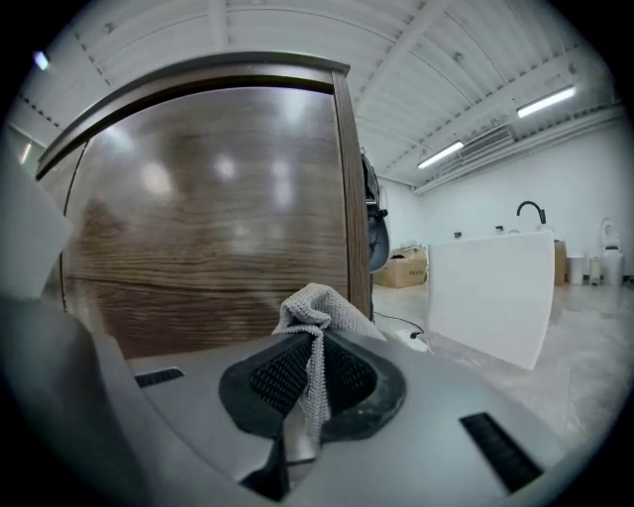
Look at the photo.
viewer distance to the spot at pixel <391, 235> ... 141.5 inches
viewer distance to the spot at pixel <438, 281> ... 30.2 inches
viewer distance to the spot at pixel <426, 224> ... 152.1 inches
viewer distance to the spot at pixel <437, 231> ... 138.7 inches
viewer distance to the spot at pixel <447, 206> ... 124.1 inches
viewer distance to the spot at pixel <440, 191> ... 129.3 inches
